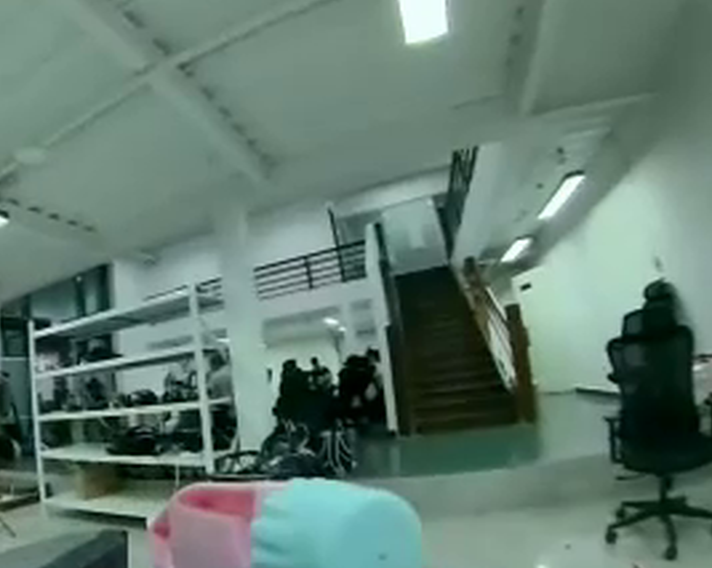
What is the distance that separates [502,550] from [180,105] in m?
3.15

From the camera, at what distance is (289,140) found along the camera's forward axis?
309.3cm

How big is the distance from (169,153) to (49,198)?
3.630 ft

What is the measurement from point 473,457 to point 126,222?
3716mm

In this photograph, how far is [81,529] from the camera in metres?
2.33

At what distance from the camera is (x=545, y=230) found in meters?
5.38

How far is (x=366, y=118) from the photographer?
3063 millimetres

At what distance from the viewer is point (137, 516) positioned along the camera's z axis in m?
2.42

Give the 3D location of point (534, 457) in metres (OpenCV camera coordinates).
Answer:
(1.462, 1.263, 3.150)

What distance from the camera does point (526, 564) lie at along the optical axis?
2.00 metres

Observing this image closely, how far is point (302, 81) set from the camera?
2.50 meters

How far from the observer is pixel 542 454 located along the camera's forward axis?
3.18 meters

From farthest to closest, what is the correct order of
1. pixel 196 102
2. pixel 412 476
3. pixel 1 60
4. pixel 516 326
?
pixel 516 326
pixel 412 476
pixel 196 102
pixel 1 60

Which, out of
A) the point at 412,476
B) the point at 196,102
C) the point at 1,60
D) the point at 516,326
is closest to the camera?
the point at 1,60

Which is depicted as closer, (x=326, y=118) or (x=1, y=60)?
(x=1, y=60)

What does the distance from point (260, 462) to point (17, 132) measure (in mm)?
2641

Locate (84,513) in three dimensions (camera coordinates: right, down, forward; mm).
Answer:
(-2268, 2081, 2651)

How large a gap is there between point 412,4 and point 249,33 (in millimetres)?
864

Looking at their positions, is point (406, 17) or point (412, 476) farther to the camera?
point (412, 476)

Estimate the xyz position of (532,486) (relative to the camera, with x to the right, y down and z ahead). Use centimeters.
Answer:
(135.6, 136.9, 286.2)

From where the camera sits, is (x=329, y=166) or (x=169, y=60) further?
(x=329, y=166)

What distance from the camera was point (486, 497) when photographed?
288.6 centimetres

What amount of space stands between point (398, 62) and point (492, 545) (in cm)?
291.9
